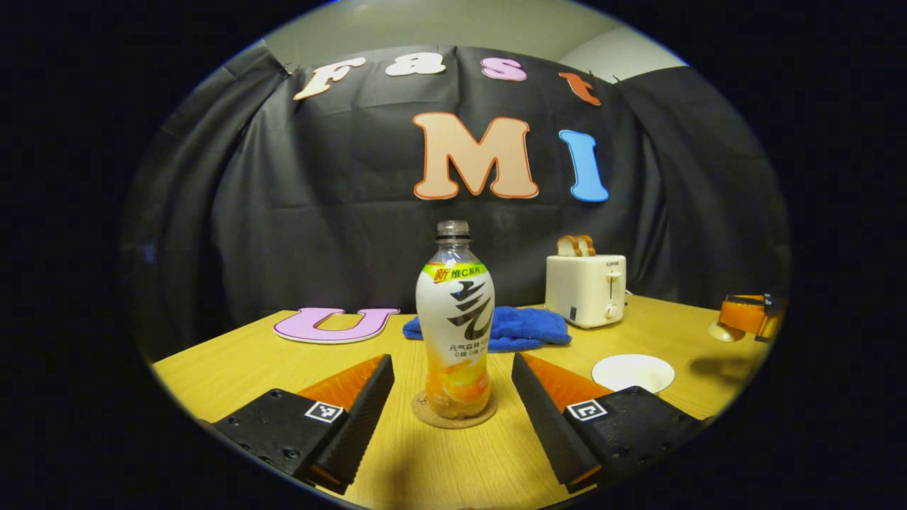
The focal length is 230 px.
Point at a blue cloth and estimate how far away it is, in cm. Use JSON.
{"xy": [520, 328], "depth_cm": 40.1}
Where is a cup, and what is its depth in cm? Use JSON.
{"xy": [632, 372], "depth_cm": 14.4}
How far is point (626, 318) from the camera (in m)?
0.432
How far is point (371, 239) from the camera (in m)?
0.644
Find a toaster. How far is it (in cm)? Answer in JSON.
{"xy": [585, 289], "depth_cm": 42.3}
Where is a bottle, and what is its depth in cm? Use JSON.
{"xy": [455, 320], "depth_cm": 15.0}
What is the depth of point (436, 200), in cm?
63.5
